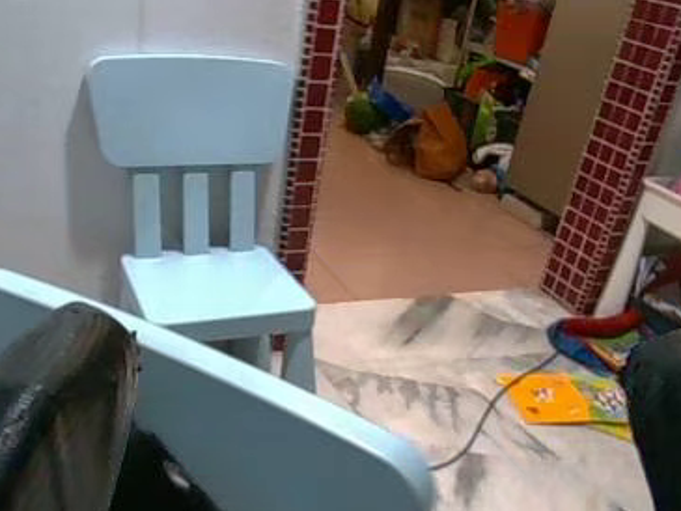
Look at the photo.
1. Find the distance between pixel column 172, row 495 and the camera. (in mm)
342 mm or so.
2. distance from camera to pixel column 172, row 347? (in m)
Close to 0.463 m.
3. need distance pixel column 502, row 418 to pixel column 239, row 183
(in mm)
Best guess: 712 mm.
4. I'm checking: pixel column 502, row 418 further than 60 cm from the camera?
Yes.
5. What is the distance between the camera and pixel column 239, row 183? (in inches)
Estimated at 55.9 in.
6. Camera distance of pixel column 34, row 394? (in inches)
The depth is 2.7 in.
